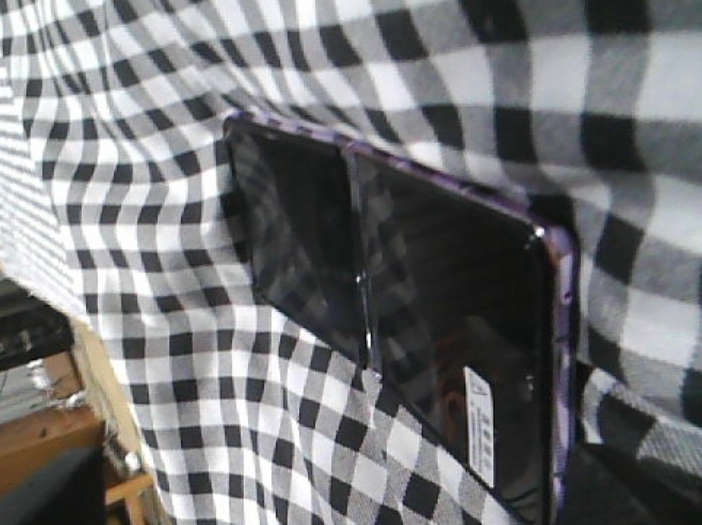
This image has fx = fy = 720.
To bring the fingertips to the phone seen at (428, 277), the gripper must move 0.023 m right, 0.016 m up and 0.070 m forward.
